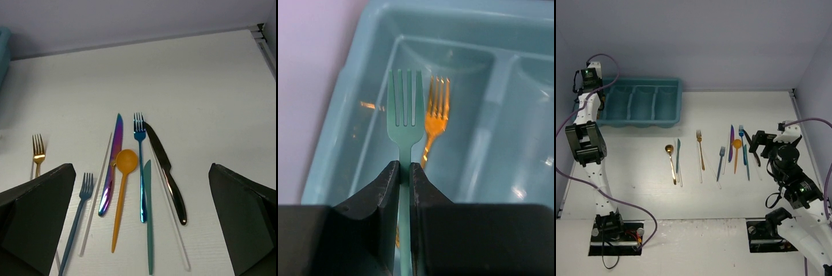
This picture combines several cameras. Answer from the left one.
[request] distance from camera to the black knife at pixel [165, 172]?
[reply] 40.9 cm
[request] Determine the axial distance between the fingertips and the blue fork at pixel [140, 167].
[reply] 15.2 cm
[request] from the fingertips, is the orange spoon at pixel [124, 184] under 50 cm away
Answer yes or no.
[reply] Yes
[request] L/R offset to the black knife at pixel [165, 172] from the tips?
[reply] Right by 4.5 cm
